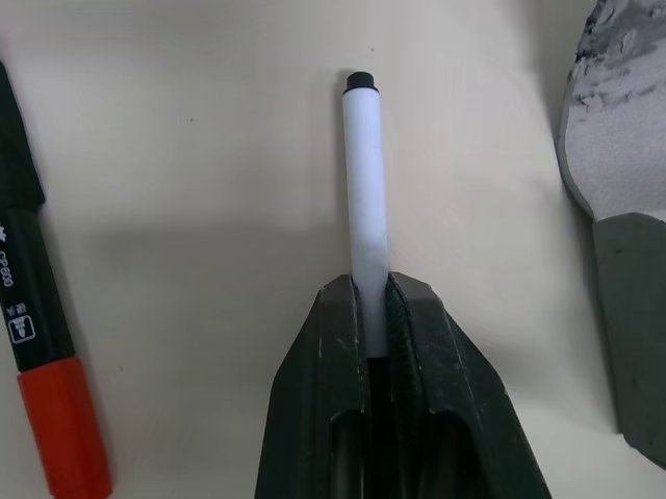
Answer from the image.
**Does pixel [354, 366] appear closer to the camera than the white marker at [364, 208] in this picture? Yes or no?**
yes

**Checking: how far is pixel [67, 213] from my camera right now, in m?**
That's 0.106 m.

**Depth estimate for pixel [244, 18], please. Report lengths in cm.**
It's roughly 11.3 cm from the lens.

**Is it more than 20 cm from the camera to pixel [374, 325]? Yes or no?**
no

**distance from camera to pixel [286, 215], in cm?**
Close to 10.5 cm.

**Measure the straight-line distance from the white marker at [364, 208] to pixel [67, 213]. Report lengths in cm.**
It comes to 7.8 cm.

